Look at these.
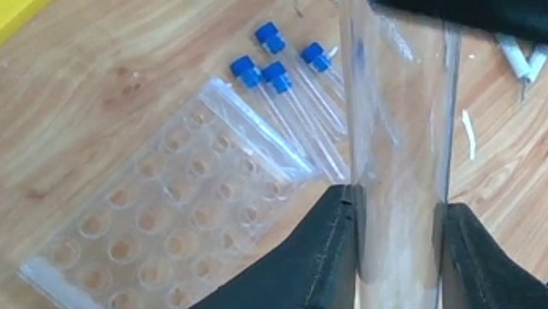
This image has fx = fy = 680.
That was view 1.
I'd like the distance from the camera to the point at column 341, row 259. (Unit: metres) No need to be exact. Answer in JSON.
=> {"value_m": 0.12}
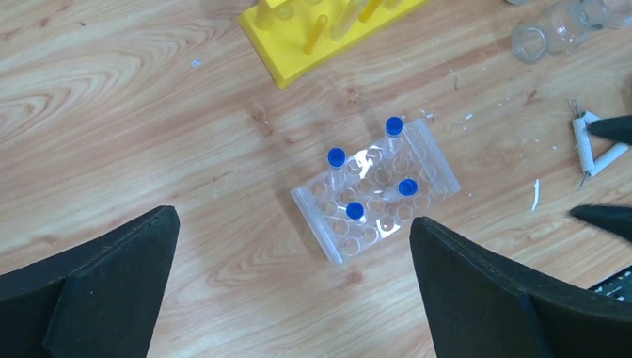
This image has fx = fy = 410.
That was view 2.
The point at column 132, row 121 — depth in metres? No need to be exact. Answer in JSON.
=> {"value_m": 0.35}
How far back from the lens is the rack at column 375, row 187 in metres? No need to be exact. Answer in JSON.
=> {"value_m": 0.38}
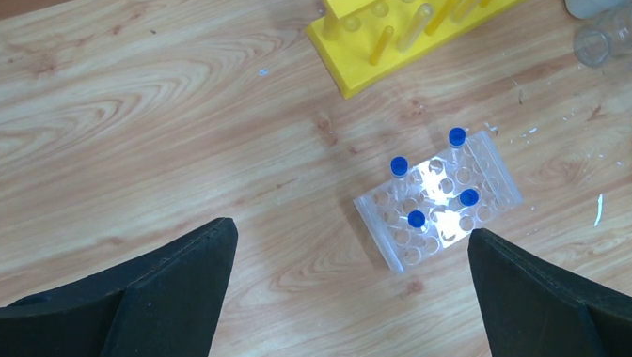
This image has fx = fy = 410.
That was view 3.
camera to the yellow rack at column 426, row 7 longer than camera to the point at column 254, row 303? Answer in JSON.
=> {"value": false}
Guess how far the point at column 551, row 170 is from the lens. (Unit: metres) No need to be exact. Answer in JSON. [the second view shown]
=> {"value_m": 0.43}
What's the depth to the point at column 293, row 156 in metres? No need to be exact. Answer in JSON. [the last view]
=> {"value_m": 0.38}
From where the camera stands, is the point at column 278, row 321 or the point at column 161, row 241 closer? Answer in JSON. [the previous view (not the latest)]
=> {"value": "point at column 161, row 241"}
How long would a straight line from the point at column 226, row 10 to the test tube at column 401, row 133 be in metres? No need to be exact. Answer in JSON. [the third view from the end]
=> {"value_m": 0.32}
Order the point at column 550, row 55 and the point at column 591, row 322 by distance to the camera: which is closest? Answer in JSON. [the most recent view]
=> {"value": "point at column 591, row 322"}
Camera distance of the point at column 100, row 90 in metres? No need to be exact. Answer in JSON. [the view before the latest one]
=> {"value_m": 0.35}
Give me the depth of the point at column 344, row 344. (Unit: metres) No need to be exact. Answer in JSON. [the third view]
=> {"value_m": 0.37}
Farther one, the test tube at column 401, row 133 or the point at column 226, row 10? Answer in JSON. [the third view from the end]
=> {"value": "point at column 226, row 10"}
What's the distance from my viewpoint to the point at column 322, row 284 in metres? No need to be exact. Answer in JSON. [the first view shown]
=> {"value_m": 0.10}
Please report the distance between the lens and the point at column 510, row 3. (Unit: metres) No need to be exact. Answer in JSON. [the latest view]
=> {"value_m": 0.39}
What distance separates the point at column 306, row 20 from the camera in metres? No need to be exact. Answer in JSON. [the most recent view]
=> {"value_m": 0.39}
